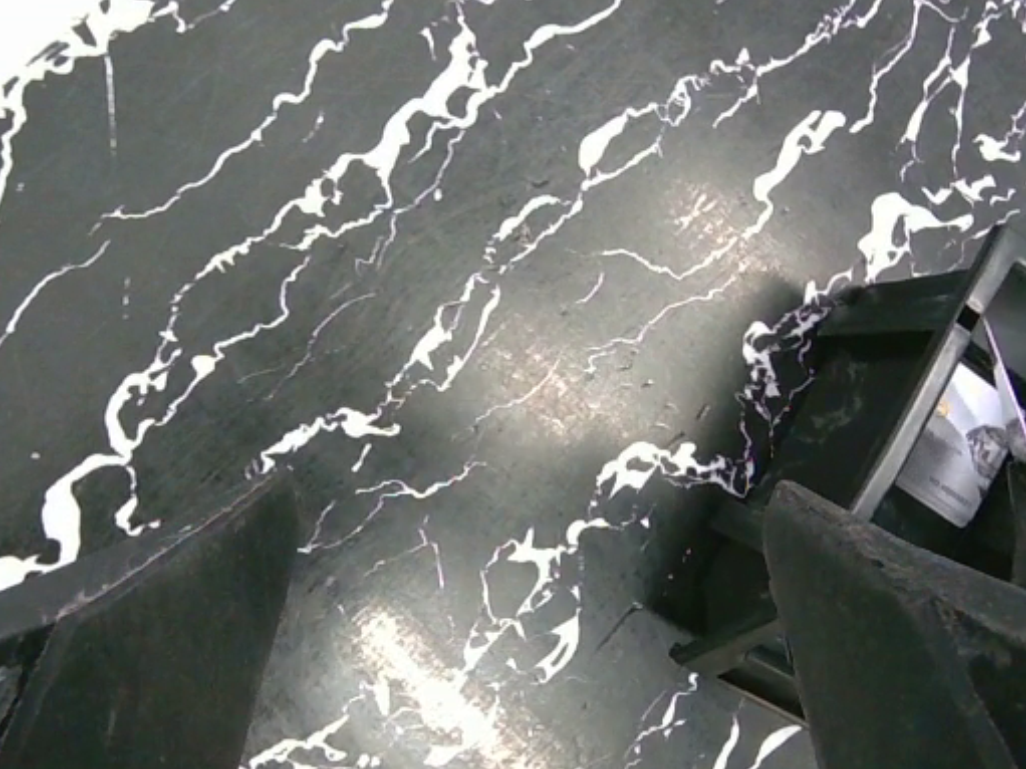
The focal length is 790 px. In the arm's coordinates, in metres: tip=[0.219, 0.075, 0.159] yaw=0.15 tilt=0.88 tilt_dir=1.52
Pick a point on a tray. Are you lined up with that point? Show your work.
Tray: at (856, 394)
Spot straight below the gripper: (444, 442)
Offset right in the picture: about 0.148 m
Offset up in the picture: about 0.018 m
Picture right, in the arm's axes = (cos(yaw), sin(yaw)) = (cos(0.15), sin(0.15)) = (0.989, 0.149)
Picture up, in the arm's axes = (-sin(yaw), cos(yaw)) = (-0.149, 0.989)
Move = offset right * picture right + offset up * picture up = 0.148 * (0.989, 0.149) + 0.018 * (-0.149, 0.989) = (0.144, 0.040) m
Goal = tip + move = (0.219, 0.075) + (0.144, 0.040) = (0.363, 0.115) m
Distance to move = sqrt(0.144^2 + 0.040^2) = 0.149 m
Lined up (within 0.02 m)? 0.149 >= 0.02, so no
